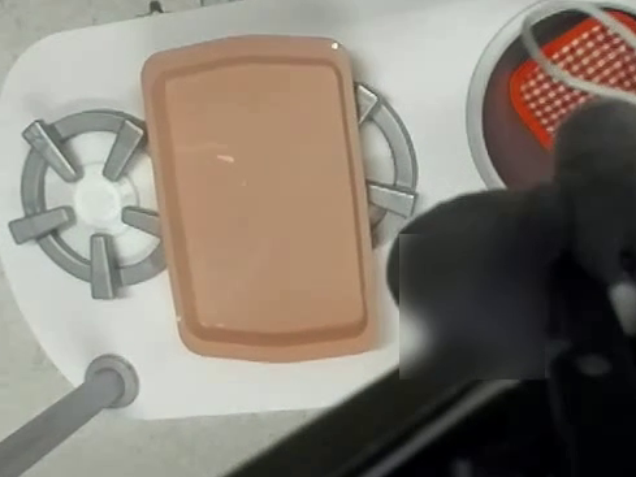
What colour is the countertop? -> White
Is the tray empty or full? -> The tray is empty.
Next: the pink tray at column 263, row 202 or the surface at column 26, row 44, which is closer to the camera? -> the pink tray at column 263, row 202
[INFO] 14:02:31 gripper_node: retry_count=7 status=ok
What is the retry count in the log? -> 7
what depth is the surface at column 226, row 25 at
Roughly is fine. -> about 26 inches
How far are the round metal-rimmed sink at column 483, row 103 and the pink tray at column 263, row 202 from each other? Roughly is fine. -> about 7 inches
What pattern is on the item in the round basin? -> A checkered pattern
